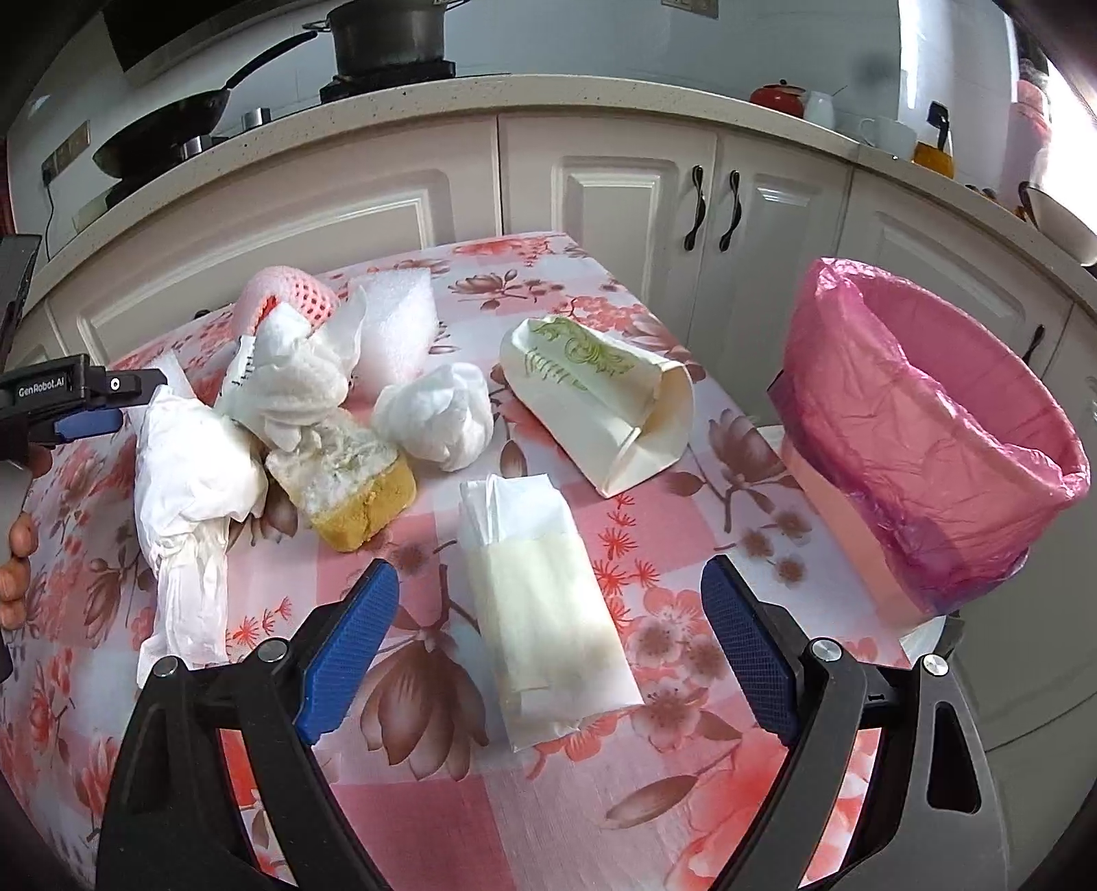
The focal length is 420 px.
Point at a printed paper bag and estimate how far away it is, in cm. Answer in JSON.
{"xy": [597, 397], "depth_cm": 19.5}
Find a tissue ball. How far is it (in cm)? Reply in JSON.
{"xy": [439, 419], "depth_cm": 16.5}
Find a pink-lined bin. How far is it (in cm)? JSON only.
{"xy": [892, 479], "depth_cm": 15.4}
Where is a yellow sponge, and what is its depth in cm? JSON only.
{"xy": [356, 486], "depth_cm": 15.6}
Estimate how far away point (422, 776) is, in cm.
10.6
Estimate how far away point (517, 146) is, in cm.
39.1
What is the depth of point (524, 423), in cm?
22.1
